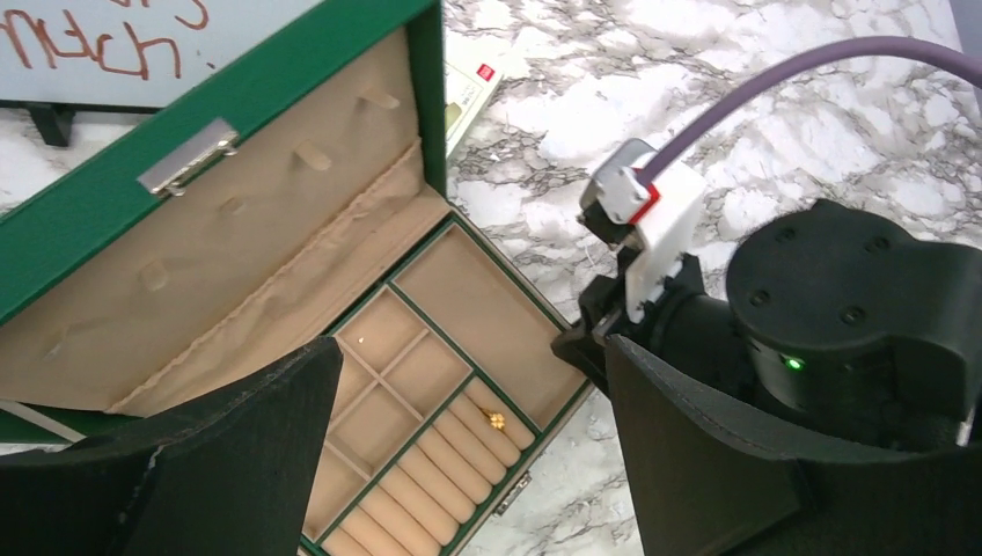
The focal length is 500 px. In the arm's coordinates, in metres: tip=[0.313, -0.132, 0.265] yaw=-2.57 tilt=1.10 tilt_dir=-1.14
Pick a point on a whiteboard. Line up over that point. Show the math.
Whiteboard: pixel (117, 52)
Spot straight below the gripper: (400, 370)
Offset right in the picture ~ -0.188 m
Offset up in the picture ~ 0.196 m
Picture right, in the arm's axes = (cos(yaw), sin(yaw)) = (cos(-2.57), sin(-2.57)) = (-0.841, -0.541)
Picture up, in the arm's axes = (-sin(yaw), cos(yaw)) = (0.541, -0.841)
Move = offset right * picture right + offset up * picture up = -0.188 * (-0.841, -0.541) + 0.196 * (0.541, -0.841) = (0.264, -0.063) m
Target = tip + move = (0.313, -0.132) + (0.264, -0.063) = (0.577, -0.195) m
Length of the move = sqrt(0.264**2 + (-0.063)**2) = 0.271 m
Lined up to begin with (within 0.02 m)? 0.271 >= 0.02, so no
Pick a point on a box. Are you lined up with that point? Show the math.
Box: pixel (196, 255)
Spot straight below the gripper: (400, 370)
Offset right in the picture ~ -0.108 m
Offset up in the picture ~ 0.049 m
Picture right, in the arm's axes = (cos(yaw), sin(yaw)) = (cos(-2.57), sin(-2.57)) = (-0.841, -0.541)
Picture up, in the arm's axes = (-sin(yaw), cos(yaw)) = (0.541, -0.841)
Move = offset right * picture right + offset up * picture up = -0.108 * (-0.841, -0.541) + 0.049 * (0.541, -0.841) = (0.117, 0.017) m
Target = tip + move = (0.313, -0.132) + (0.117, 0.017) = (0.430, -0.115) m
Length of the move = sqrt(0.117**2 + 0.017**2) = 0.118 m
Lined up (within 0.02 m)? 0.118 >= 0.02, so no
